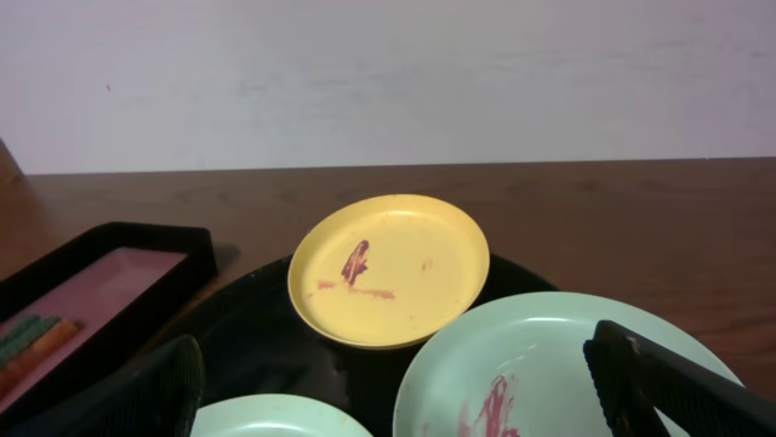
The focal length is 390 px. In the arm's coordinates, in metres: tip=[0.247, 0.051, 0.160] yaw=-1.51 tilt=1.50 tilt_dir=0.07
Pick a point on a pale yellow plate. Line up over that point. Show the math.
Pale yellow plate: at (405, 236)
Spot straight below the gripper: below the image
Offset right in the image ~ 0.002 m
Offset up in the image ~ 0.277 m
Image right, in the arm's axes = (cos(yaw), sin(yaw)) = (cos(-1.51), sin(-1.51)) = (0.061, -0.998)
Image up, in the arm's axes = (-sin(yaw), cos(yaw)) = (0.998, 0.061)
Move = offset right * image right + offset up * image up = 0.002 * (0.061, -0.998) + 0.277 * (0.998, 0.061) = (0.277, 0.015) m
New position = tip + move = (0.247, 0.051) + (0.277, 0.015) = (0.524, 0.066) m
Distance to move = sqrt(0.277**2 + 0.015**2) = 0.277 m
Lined up before the move (within 0.02 m)? 0.277 >= 0.02, so no
